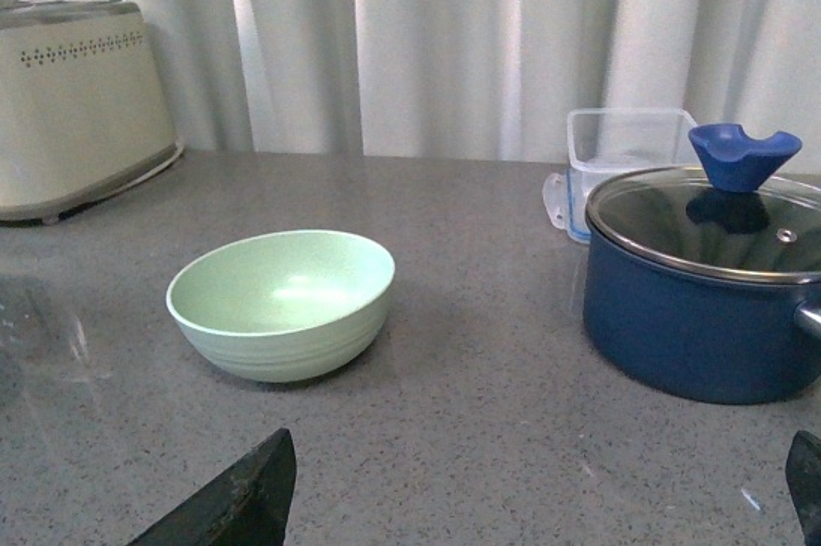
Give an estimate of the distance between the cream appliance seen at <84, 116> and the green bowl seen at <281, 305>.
about 37.8 cm
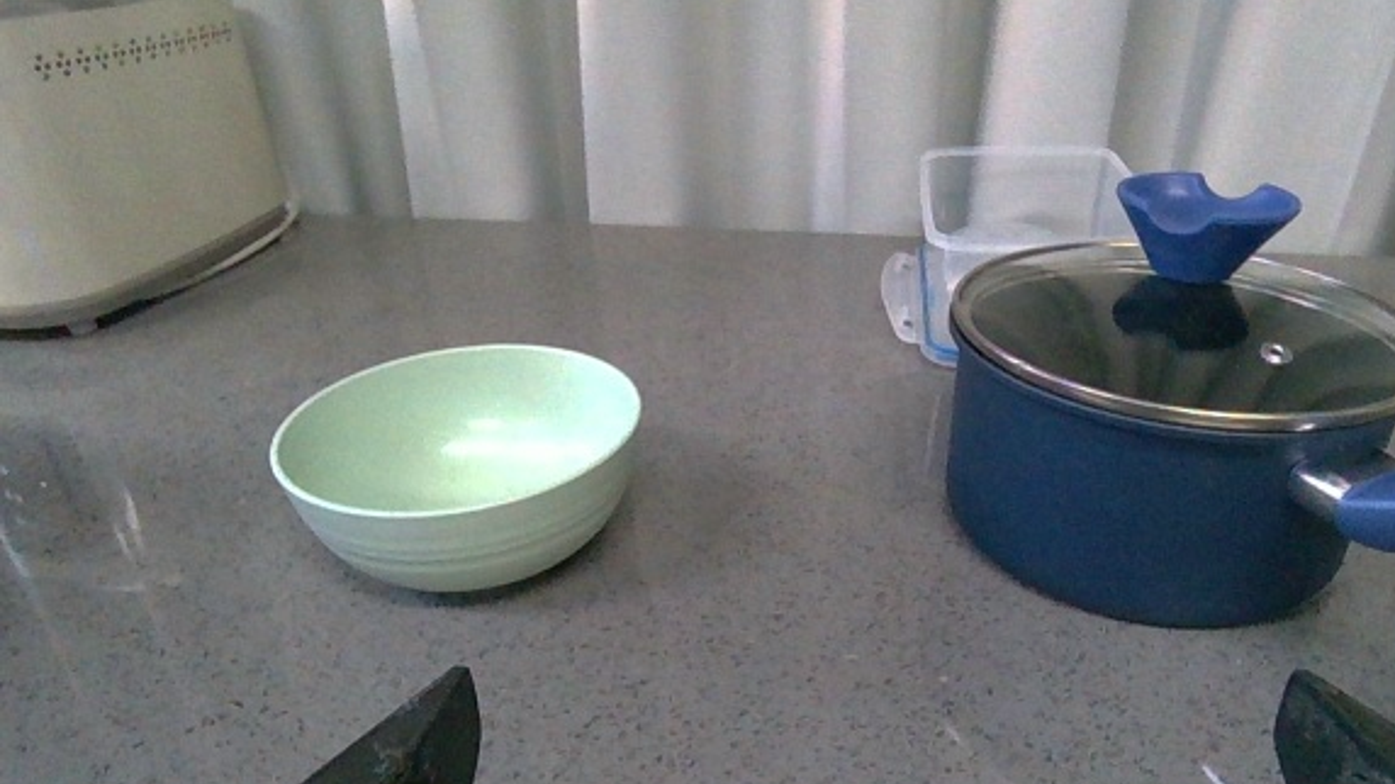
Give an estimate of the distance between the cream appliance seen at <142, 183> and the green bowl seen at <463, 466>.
about 37.6 cm
